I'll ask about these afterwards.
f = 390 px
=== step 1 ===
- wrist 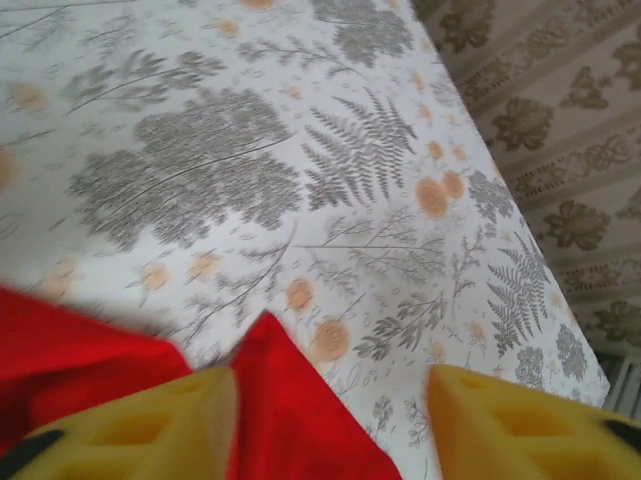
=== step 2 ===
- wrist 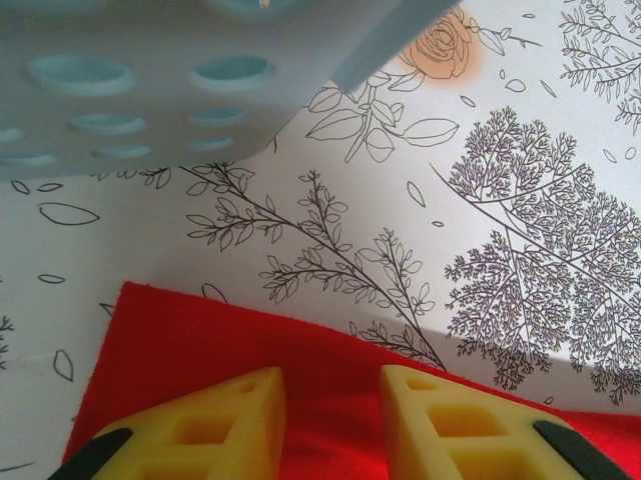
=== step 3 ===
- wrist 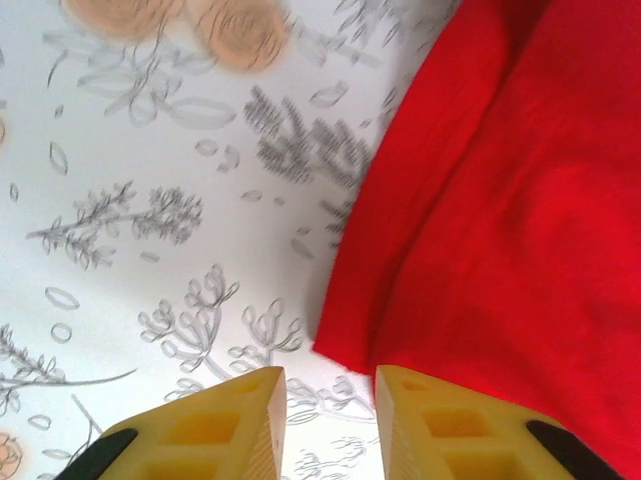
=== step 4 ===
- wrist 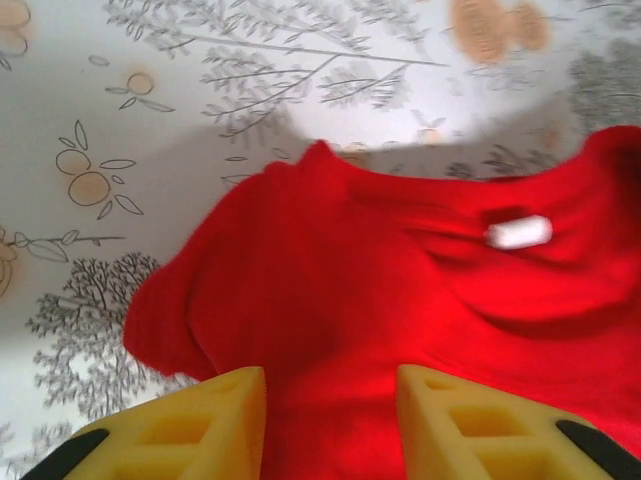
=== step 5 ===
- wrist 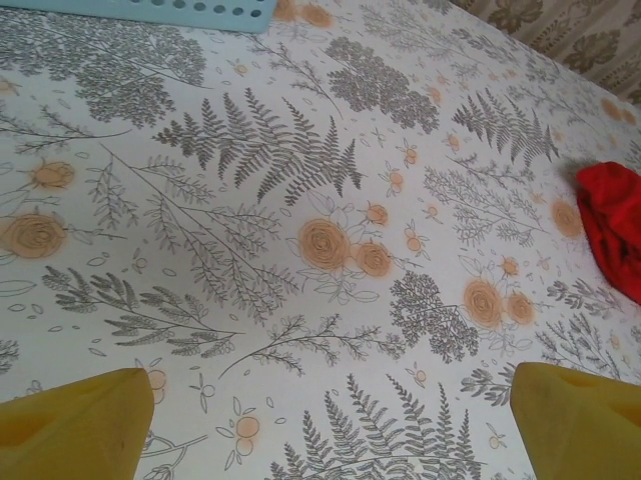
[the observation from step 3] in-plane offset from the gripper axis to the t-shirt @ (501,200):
0.057 m right, then 0.027 m up.
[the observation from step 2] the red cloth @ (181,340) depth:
0.087 m.
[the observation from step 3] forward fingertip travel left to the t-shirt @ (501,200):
0.053 m.
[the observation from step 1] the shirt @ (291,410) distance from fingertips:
0.157 m.
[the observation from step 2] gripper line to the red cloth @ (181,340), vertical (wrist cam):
0.014 m up.
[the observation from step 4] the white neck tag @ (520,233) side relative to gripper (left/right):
Right.
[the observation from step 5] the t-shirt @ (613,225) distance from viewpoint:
0.398 m.
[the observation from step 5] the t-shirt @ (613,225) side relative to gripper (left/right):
Right.
